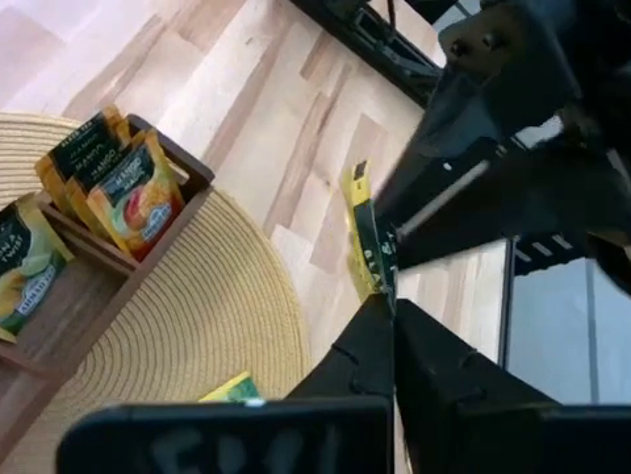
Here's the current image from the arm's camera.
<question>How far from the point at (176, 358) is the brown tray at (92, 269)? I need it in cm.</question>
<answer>8.7 centimetres</answer>
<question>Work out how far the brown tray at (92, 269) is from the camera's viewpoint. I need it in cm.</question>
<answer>31.2 centimetres</answer>
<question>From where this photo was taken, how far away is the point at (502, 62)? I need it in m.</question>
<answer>0.114 metres</answer>
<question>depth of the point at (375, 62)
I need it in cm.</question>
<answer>55.2 centimetres</answer>
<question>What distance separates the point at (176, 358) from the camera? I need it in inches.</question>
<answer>12.8 inches</answer>
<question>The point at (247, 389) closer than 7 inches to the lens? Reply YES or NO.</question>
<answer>NO</answer>
